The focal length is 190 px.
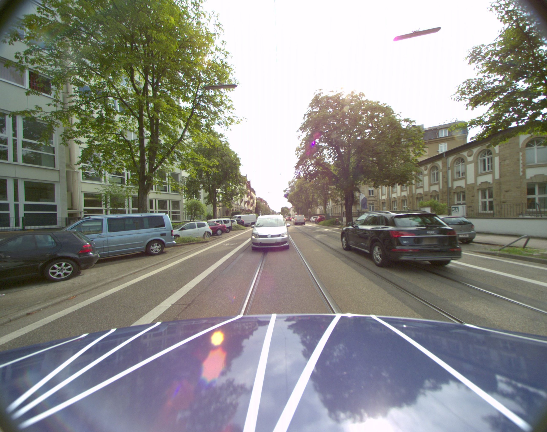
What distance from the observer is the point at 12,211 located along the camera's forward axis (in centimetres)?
1085

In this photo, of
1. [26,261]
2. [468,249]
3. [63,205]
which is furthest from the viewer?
[63,205]

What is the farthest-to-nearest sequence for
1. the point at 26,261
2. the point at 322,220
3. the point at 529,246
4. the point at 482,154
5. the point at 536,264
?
the point at 322,220 → the point at 482,154 → the point at 529,246 → the point at 536,264 → the point at 26,261

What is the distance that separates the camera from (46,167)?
12.1m

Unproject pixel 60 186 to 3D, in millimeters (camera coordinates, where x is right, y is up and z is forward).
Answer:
(-13847, 2026, 12432)

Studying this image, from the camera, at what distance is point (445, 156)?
21.0 meters

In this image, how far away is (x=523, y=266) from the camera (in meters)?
6.03

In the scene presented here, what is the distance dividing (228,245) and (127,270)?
5.71 meters

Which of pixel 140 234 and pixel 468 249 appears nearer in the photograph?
pixel 468 249

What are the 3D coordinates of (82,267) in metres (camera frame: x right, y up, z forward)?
(-5.64, -1.45, 5.64)

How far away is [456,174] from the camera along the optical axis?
67.3ft

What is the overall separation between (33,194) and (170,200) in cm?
1156

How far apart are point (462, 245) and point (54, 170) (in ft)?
65.3

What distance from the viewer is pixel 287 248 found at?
9.00 meters

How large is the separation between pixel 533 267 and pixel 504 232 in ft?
23.2

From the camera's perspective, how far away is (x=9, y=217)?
35.1 feet

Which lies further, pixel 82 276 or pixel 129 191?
pixel 129 191

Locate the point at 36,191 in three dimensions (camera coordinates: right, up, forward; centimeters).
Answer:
(-1785, 197, 1442)

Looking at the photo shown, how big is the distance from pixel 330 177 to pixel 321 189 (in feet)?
36.0

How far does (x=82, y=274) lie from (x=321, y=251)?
8.56 metres

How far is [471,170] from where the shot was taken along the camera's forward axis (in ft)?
60.9

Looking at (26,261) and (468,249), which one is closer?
(468,249)

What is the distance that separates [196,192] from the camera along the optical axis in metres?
21.0
